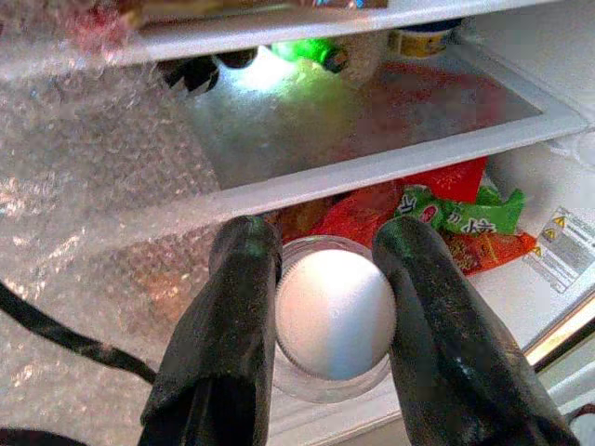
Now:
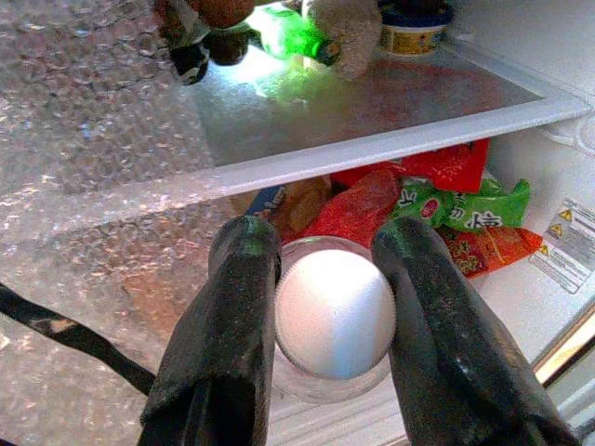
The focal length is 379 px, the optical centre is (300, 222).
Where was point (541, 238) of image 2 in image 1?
[535, 240]
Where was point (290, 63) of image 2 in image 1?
[299, 65]
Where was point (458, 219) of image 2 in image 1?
[455, 223]
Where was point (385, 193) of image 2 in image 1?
[386, 199]
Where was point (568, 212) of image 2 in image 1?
[561, 219]
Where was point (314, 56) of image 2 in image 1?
[322, 62]
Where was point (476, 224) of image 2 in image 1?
[472, 229]
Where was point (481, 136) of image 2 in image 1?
[478, 155]
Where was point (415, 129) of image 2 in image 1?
[415, 148]
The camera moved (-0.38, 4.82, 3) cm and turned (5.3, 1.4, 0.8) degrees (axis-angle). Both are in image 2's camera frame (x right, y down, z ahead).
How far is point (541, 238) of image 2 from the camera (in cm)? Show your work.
Match in image 1: (535, 240)
Lens distortion: small
Corrected for the turn = (535, 240) rotated by (-5.3, -1.4, -0.8) degrees = (525, 272)
Shift in y = 272 − 238 = 34 px
Pixels from centre = 272 − 222 = 50 px
Depth = (focal length × move down − pixels from centre × move ahead) ÷ shift = (379 × 4.82 − 50 × 3) ÷ 34 = (1826.78 − 150) ÷ 34 = 1676.78 ÷ 34 = 49.3 cm
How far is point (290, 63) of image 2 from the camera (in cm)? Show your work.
Match in image 1: (299, 65)
Lens distortion: small
Corrected for the turn = (299, 65) rotated by (-5.3, -1.4, -0.8) degrees = (288, 105)
Shift in y = 105 − 63 = 42 px
Pixels from centre = 105 − 222 = -117 px
Depth = (focal length × move down − pixels from centre × move ahead) ÷ shift = (379 × 4.82 − (-117) × 3) ÷ 42 = (1826.78 − (-351)) ÷ 42 = 2177.78 ÷ 42 = 51.9 cm
